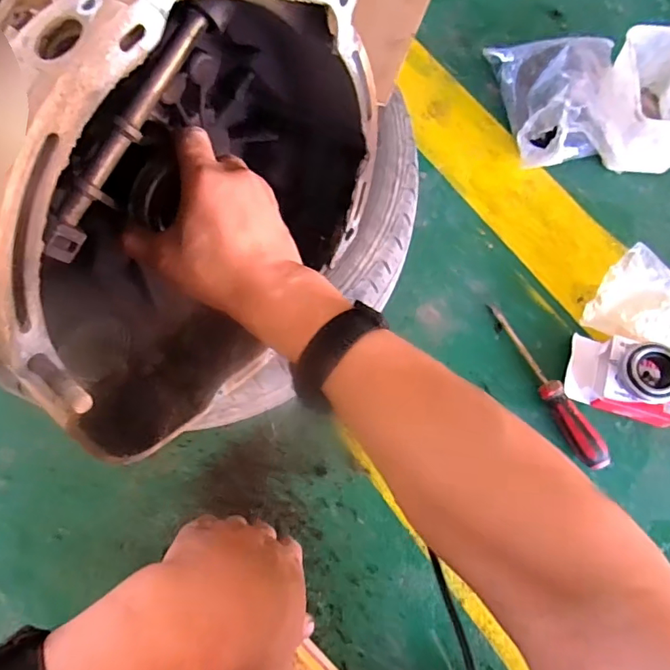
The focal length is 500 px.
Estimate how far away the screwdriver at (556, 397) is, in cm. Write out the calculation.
Opposite edges: (488, 305), (604, 468)
Actual span across the line of sight ≈ 23.9 cm
Span in the image = √((604 - 488)² + (468 - 305)²) = 200 px
Distance from the camera = focal length · actual span / span in the image = 500 · 23.9 / 200 = 59.8 cm
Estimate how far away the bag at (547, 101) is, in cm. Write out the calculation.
Opposite edges: (482, 54), (611, 54)
Actual span across the line of sight ≈ 17.8 cm
Span in the image = 611 - 482 = 129 px
Distance from the camera = focal length · actual span / span in the image = 500 · 17.8 / 129 = 69.0 cm
